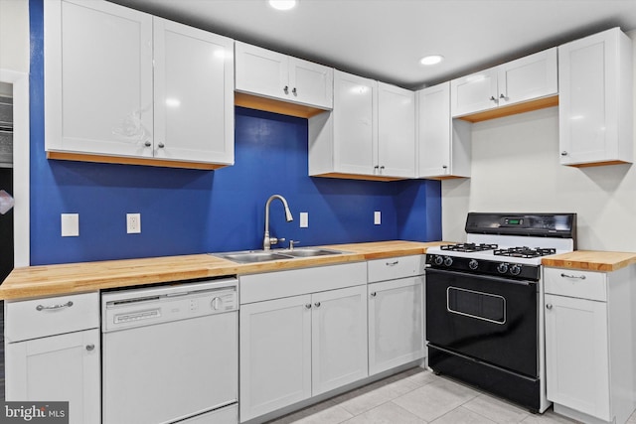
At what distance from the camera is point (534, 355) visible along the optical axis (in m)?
2.26

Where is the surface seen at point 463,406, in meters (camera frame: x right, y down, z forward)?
(0.91, 1.22, 2.38)

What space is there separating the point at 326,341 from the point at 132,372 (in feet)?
3.66

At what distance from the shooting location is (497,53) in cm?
285

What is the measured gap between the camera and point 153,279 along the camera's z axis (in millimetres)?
1781

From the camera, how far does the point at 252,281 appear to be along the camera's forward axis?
209 cm

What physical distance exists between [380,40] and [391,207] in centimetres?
162

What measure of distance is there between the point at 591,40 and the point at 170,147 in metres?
2.66

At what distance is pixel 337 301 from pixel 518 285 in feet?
3.64

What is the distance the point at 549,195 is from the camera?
9.50 ft

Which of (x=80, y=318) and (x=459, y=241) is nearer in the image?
(x=80, y=318)

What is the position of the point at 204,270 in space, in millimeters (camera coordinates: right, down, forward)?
(-573, 295, 1918)

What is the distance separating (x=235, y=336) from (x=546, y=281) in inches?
72.3

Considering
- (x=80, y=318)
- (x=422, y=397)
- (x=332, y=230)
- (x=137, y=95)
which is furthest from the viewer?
(x=332, y=230)

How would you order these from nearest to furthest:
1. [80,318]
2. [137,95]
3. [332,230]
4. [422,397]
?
[80,318] → [137,95] → [422,397] → [332,230]

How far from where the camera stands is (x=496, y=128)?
323 centimetres

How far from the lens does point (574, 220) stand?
2.68m

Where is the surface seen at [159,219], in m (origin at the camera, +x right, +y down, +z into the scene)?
(-1.01, 0.05, 2.42)

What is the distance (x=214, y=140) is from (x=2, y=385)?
167cm

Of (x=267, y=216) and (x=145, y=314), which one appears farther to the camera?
(x=267, y=216)

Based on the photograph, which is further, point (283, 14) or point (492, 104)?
point (492, 104)

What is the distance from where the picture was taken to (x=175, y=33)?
7.10ft

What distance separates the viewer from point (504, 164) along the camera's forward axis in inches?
125
